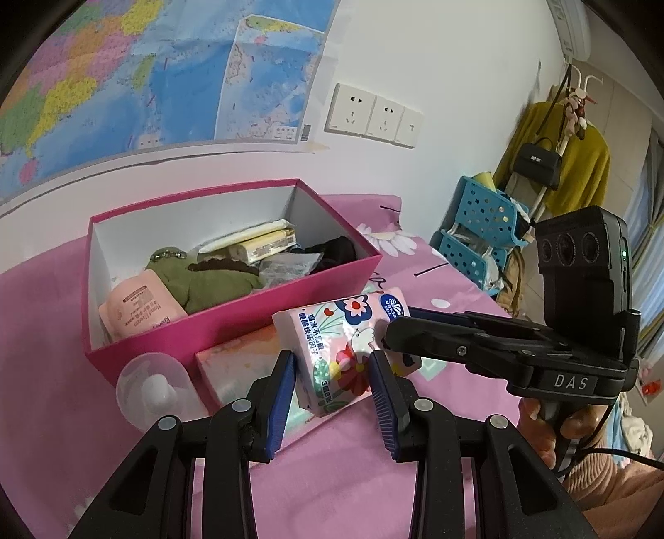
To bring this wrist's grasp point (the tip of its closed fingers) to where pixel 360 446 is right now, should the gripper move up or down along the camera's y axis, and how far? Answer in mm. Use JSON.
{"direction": "down", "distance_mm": 109}

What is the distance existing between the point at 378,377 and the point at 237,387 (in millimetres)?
112

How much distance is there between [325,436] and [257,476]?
0.072m

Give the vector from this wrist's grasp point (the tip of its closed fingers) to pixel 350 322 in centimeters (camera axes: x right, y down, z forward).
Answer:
(0.9, -1.9, -0.4)

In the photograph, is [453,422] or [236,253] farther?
[236,253]

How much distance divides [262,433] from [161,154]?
1.105ft

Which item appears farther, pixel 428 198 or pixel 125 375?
pixel 428 198

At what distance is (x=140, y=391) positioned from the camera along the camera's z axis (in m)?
0.090

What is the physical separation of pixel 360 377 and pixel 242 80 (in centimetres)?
35.6

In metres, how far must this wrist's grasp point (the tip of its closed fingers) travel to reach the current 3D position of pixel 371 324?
0.027

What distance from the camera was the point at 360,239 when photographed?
0.284m

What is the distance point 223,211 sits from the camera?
298mm

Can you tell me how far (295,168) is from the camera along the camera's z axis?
15.04 inches

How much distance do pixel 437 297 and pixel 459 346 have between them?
31.4 centimetres

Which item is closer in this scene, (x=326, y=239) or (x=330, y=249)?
(x=330, y=249)

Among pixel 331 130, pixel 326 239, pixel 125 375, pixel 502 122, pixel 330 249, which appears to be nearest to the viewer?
pixel 125 375

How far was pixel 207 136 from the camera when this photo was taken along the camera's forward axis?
260mm

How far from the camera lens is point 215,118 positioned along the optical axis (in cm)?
24.9

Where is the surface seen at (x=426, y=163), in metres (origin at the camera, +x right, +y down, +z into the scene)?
(0.241, -0.327, 0.567)

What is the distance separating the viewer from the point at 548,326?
0.149 meters

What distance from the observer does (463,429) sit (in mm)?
69

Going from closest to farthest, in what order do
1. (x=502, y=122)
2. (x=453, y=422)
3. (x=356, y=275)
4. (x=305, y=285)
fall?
(x=453, y=422) < (x=305, y=285) < (x=356, y=275) < (x=502, y=122)

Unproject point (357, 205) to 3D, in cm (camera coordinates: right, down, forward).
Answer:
(5.1, -17.5, 50.0)

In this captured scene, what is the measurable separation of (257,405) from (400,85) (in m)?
0.534

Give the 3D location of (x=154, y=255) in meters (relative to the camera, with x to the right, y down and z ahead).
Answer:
(-0.177, -0.035, 0.206)

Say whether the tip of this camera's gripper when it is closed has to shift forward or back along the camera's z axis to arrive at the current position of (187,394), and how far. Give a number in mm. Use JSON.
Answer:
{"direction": "back", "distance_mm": 27}

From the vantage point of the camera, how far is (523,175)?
2.561ft
